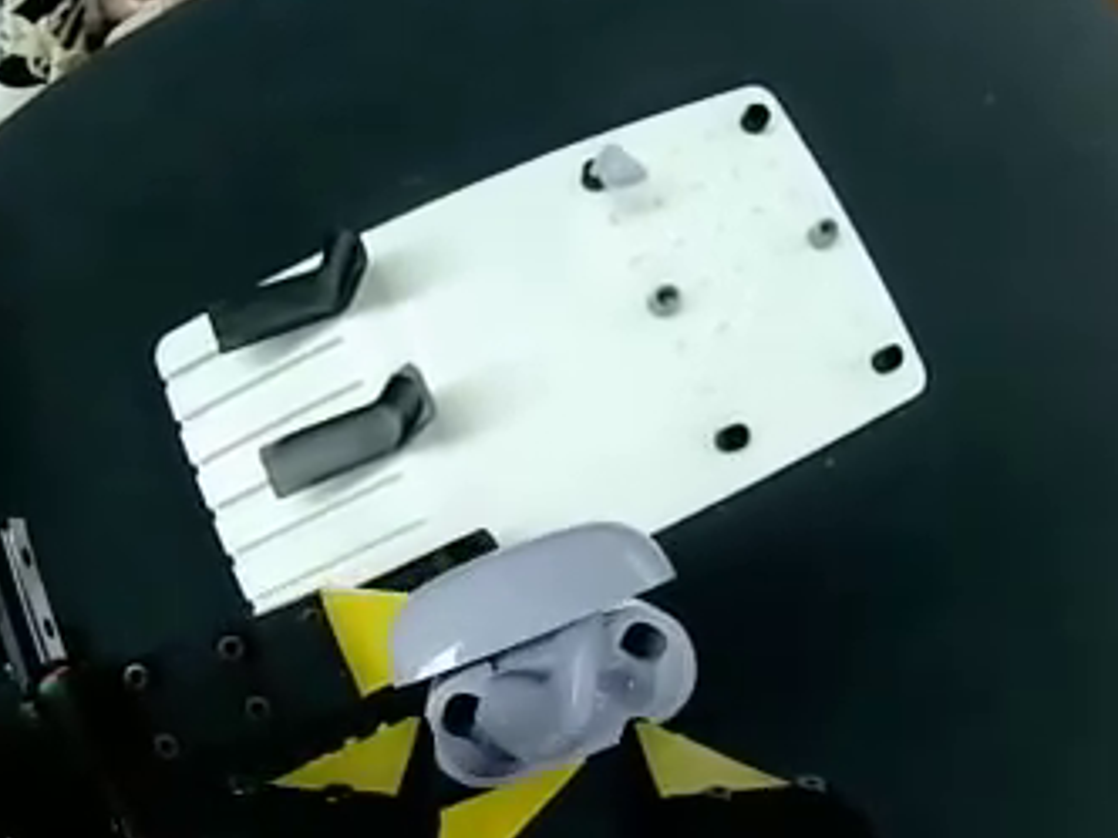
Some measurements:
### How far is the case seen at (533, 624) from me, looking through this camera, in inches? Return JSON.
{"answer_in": 4.0}

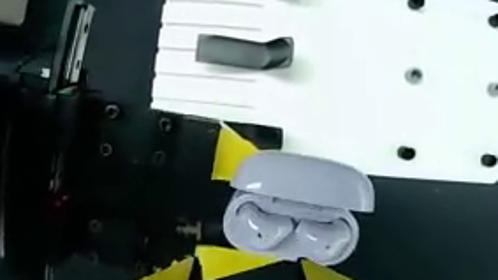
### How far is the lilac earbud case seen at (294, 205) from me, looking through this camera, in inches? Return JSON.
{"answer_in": 5.0}

